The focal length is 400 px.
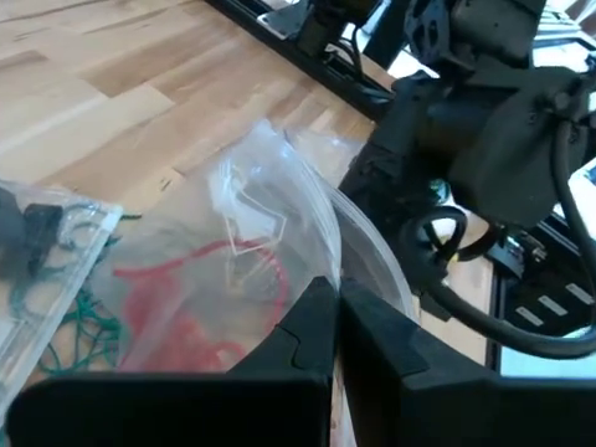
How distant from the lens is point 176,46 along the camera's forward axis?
48.4cm

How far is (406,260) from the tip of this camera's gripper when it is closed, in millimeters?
122

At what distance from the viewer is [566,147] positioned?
0.200 metres

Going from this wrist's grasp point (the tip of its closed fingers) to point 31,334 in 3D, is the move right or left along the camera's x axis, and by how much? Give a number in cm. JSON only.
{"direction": "left", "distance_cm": 16.6}

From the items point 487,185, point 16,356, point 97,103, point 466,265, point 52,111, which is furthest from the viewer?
point 466,265

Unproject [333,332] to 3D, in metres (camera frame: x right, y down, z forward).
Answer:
(0.006, 0.020, 0.072)

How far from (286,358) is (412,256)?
0.562 feet

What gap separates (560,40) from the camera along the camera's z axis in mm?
836

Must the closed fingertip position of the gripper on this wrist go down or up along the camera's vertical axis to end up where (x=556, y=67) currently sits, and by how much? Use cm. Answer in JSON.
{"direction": "up", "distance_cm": 9.4}

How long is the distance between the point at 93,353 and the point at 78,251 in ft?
0.237

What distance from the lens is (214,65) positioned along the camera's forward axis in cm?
49.6

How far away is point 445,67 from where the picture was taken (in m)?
0.233

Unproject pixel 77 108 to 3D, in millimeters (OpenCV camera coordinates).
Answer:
(-201, -105, 358)

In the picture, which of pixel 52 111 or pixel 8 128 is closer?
pixel 8 128

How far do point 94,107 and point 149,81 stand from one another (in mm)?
78

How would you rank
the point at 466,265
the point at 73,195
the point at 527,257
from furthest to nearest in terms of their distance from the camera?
the point at 527,257
the point at 466,265
the point at 73,195

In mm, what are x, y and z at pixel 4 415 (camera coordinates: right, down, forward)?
(-156, 102, 205)

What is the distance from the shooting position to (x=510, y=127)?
19.5 centimetres

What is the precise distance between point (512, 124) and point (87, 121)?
13.23 inches

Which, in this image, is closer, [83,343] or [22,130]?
[83,343]

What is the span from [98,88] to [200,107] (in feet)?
0.334

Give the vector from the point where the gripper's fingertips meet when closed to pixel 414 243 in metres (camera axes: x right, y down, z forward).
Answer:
(0.059, -0.008, 0.121)

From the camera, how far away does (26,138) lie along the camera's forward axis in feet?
1.036

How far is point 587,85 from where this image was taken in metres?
0.197

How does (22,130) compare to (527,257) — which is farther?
(527,257)

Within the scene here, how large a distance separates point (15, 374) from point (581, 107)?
32.9cm

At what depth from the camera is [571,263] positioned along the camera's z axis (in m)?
0.576
